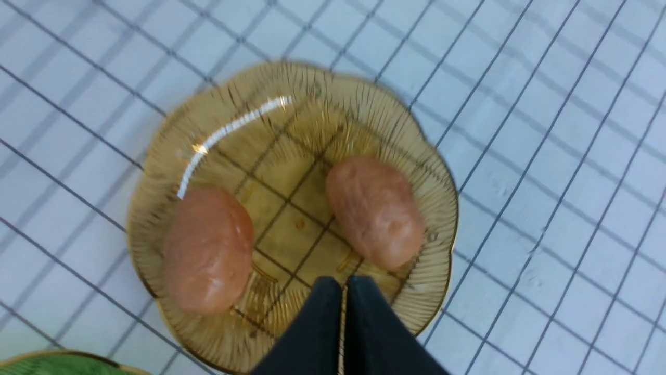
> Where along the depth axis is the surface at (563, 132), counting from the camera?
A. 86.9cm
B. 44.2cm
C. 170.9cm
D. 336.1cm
B. 44.2cm
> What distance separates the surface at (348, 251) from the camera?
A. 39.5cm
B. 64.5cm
A. 39.5cm
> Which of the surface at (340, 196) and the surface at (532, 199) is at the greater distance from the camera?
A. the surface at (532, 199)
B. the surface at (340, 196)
A. the surface at (532, 199)
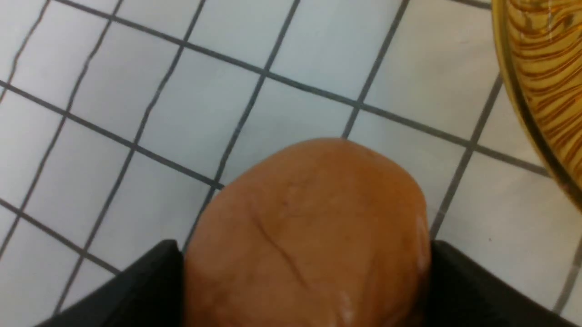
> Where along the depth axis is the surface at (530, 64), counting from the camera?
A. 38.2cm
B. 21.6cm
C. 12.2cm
C. 12.2cm
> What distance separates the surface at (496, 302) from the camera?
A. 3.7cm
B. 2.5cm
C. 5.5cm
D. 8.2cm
D. 8.2cm
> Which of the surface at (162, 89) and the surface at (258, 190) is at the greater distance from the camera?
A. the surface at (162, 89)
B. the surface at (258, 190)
A. the surface at (162, 89)
